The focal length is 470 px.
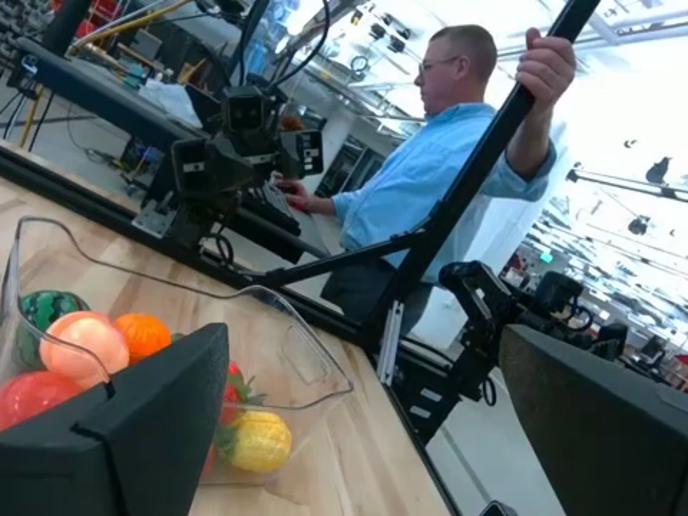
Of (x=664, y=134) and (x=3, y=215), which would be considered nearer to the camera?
(x=3, y=215)

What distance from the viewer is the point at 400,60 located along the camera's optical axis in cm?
419.2

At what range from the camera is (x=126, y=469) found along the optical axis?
6.0 cm

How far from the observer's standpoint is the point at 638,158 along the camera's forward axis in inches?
155.00

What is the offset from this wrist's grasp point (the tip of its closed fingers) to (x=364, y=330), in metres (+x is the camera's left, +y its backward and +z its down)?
(-0.026, -0.607, 0.091)

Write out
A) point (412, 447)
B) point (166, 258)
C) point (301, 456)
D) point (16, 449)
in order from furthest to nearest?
point (166, 258)
point (412, 447)
point (301, 456)
point (16, 449)

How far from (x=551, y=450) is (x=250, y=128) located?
46.8 cm

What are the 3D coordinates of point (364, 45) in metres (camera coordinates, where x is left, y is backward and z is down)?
(-0.180, -4.151, -1.897)

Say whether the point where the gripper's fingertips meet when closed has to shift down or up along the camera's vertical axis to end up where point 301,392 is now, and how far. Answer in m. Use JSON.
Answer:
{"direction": "down", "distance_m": 0.110}

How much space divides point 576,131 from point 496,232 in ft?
3.944

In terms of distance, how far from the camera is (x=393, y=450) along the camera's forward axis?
0.454 metres

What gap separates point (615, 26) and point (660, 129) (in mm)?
982

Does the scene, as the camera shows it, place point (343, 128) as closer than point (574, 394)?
No

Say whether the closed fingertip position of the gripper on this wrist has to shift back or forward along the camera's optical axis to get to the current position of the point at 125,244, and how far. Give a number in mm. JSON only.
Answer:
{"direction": "forward", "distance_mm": 413}

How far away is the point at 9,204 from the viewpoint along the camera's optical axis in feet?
1.413

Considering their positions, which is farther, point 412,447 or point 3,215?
point 412,447

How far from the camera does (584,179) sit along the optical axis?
4.169 m

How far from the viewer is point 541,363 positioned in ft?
0.295

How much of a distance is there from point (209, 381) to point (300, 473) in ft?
0.965

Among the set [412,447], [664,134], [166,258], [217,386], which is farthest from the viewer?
[664,134]

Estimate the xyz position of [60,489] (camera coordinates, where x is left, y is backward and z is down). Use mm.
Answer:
(30, -47, 24)

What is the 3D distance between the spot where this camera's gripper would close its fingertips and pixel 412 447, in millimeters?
422

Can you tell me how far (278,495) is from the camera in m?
0.317

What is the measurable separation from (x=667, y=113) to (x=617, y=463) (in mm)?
4501

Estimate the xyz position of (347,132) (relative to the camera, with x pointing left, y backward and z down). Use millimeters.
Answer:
(-26, -4126, -1109)

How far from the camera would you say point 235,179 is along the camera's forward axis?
55.0 cm

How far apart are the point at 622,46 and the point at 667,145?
35.74 inches
